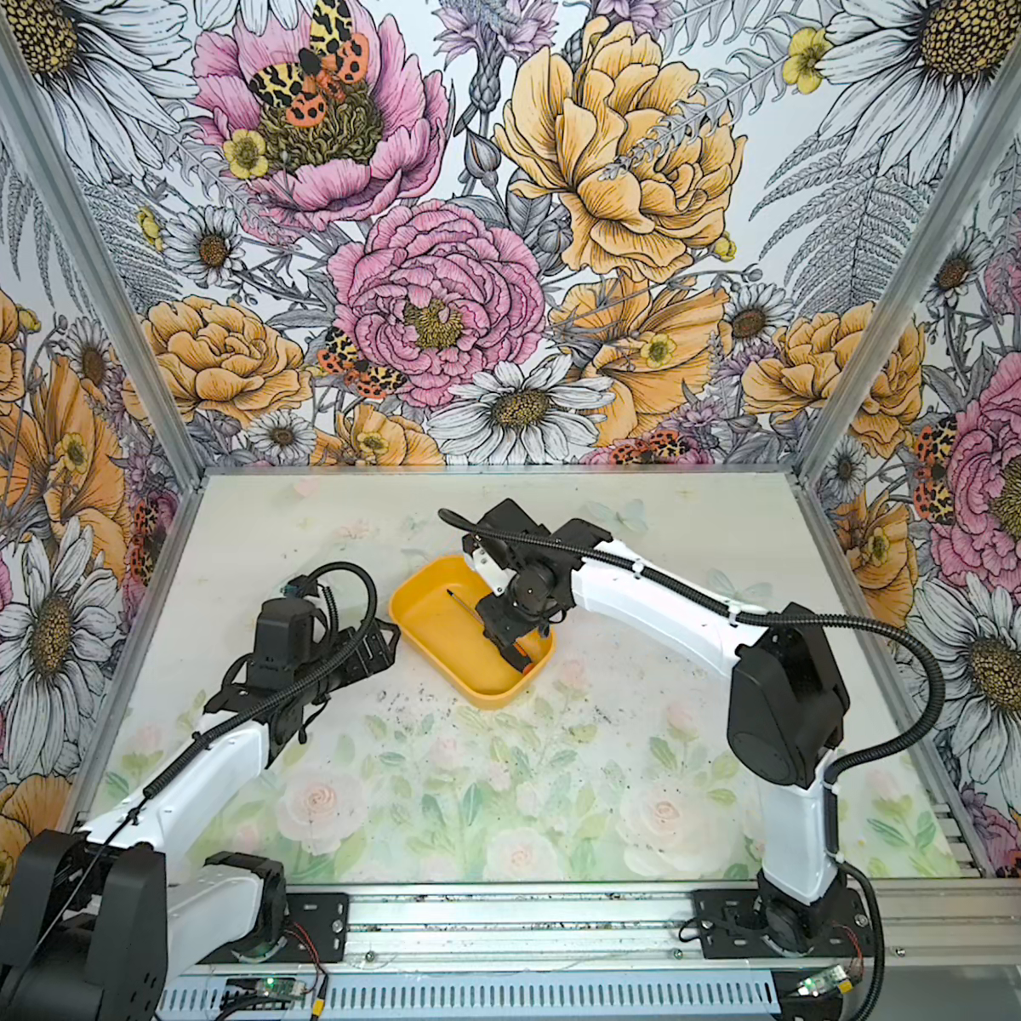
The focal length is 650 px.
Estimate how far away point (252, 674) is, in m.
0.680
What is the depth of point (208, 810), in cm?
52.8
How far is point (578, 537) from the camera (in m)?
0.656
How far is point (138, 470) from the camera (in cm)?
109.3
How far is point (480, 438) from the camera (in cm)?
122.9
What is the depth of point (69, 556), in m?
0.903
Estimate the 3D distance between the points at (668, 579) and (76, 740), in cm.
85.6
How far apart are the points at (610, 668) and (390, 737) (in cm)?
34.3
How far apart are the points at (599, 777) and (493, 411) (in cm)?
64.4
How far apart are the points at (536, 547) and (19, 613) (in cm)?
65.6
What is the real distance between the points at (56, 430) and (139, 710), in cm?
41.1
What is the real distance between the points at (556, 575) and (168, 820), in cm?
38.9
